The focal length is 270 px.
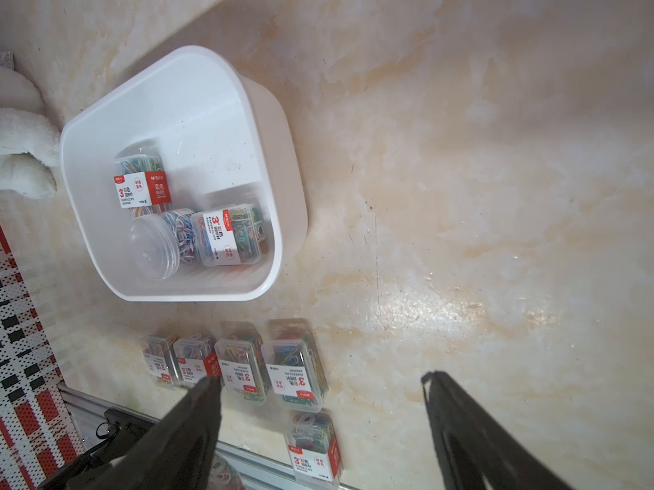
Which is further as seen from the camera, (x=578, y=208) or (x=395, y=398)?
(x=395, y=398)

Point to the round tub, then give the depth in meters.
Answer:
[157, 246], 0.251 meters

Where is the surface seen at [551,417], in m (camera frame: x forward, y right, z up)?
(0.204, 0.162, -0.116)

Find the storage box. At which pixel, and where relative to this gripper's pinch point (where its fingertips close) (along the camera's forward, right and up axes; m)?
[198,106], offset (0.154, -0.117, 0.169)

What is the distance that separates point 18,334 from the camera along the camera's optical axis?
58.3 cm

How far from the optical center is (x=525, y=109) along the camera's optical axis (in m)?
0.167

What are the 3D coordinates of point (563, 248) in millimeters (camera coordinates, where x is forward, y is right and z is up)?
(176, 148, -2)

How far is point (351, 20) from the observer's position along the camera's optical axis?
19.1 cm

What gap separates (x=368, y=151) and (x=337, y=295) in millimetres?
119

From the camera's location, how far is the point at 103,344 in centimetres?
47.1

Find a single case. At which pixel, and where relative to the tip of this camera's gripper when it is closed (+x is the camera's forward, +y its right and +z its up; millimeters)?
(314, 445), offset (187, -11, -142)

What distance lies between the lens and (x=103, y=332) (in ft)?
1.510

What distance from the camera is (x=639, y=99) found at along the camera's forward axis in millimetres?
148

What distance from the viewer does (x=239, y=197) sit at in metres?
0.265

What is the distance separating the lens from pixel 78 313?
1.589 ft

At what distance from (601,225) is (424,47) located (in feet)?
0.484

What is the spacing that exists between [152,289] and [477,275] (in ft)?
0.952

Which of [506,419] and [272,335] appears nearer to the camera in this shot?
[506,419]

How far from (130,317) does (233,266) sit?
0.274 m

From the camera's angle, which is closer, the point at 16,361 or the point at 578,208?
the point at 578,208
